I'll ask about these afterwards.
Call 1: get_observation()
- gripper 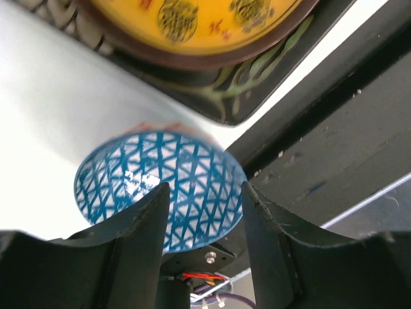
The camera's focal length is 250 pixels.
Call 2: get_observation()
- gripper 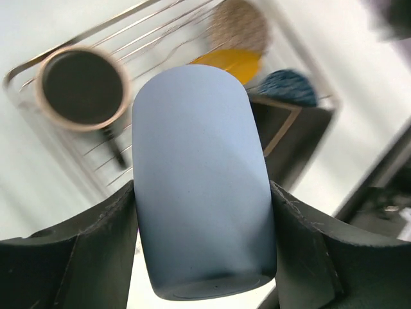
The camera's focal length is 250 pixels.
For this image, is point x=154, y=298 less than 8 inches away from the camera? No.
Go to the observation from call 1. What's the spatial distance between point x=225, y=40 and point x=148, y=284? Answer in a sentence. Taking depth into account, point x=225, y=40 and point x=148, y=284 are 5.2 inches apart.
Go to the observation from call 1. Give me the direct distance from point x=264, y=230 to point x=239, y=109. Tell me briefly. Straight-line distance, point x=264, y=230 to point x=239, y=109: 3.8 inches.
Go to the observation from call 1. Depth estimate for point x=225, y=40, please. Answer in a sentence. The range from the camera to point x=225, y=40 is 5.8 inches.
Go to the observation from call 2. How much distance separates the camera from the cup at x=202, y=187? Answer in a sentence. Along the camera's viewing axis, the cup at x=202, y=187 is 4.0 inches out.
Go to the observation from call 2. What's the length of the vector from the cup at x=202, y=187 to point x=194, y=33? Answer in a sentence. The real-world distance between the cup at x=202, y=187 and point x=194, y=33 is approximately 17.8 inches.
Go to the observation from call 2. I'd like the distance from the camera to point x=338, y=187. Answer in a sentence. The distance between the camera and point x=338, y=187 comes out to 21.3 inches.
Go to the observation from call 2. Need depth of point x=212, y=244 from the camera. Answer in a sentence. The camera is separated from point x=212, y=244 by 3.8 inches.
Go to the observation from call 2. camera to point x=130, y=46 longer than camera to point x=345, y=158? No.
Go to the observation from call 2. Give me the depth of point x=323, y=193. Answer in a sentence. Point x=323, y=193 sits 20.8 inches from the camera.
